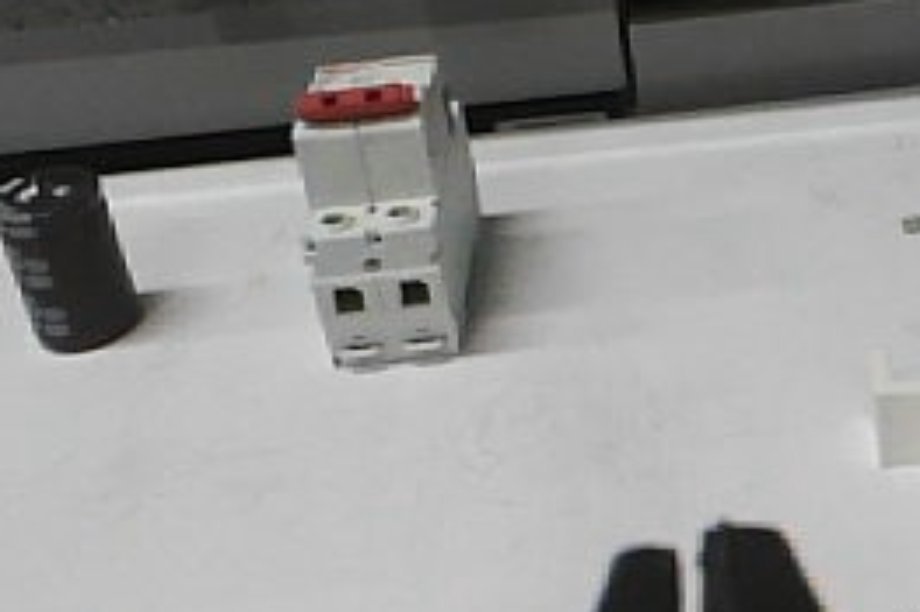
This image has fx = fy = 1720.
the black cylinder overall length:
52mm
